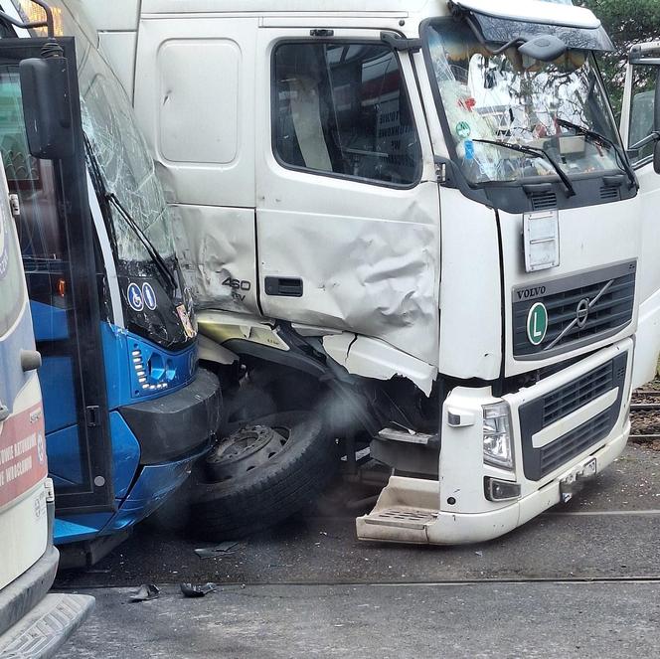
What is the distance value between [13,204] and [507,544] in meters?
3.23

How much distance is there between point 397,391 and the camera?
579 cm

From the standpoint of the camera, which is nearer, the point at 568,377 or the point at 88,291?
the point at 88,291

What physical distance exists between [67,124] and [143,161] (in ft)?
4.42

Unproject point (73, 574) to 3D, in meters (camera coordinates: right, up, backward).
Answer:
(-1.32, -1.26, -5.66)

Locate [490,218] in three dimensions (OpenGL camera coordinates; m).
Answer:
(0.76, 0.53, -5.20)

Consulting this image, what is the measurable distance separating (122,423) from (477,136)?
2.18 metres

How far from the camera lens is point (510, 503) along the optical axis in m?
5.57

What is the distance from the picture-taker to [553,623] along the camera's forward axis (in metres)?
4.82

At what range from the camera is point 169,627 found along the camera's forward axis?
491 cm

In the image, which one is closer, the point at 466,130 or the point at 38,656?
the point at 38,656

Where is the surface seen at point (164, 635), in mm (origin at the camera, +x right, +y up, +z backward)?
(-726, -1343, -4824)

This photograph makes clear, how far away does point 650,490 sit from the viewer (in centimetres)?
678

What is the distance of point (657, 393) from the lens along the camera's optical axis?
9055mm

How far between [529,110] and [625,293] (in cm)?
128

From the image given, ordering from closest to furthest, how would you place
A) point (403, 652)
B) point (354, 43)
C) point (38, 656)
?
point (38, 656), point (403, 652), point (354, 43)

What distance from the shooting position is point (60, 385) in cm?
476

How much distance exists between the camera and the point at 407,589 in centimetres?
531

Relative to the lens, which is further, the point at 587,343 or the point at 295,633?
the point at 587,343

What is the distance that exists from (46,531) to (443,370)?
2177 mm

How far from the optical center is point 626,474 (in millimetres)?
7125

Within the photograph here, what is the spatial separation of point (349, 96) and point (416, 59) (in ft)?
1.46

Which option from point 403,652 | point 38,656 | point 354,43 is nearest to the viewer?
point 38,656
